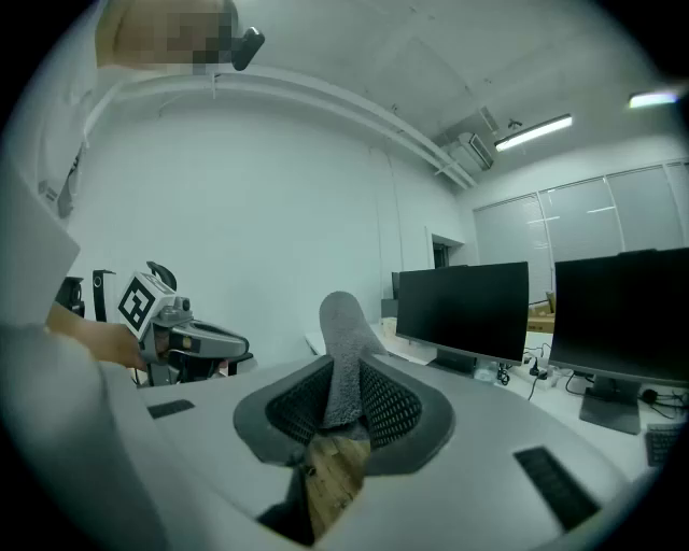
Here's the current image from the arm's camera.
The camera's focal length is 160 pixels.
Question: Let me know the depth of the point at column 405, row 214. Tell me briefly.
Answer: 190.6 centimetres or so.

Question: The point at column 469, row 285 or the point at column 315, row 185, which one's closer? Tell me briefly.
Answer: Should be the point at column 469, row 285.

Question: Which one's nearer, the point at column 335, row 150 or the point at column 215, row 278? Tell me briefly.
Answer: the point at column 215, row 278

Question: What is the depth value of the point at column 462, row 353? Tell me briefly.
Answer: Its depth is about 48.3 centimetres.

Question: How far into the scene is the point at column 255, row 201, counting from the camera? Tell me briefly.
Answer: 114.2 centimetres, roughly.

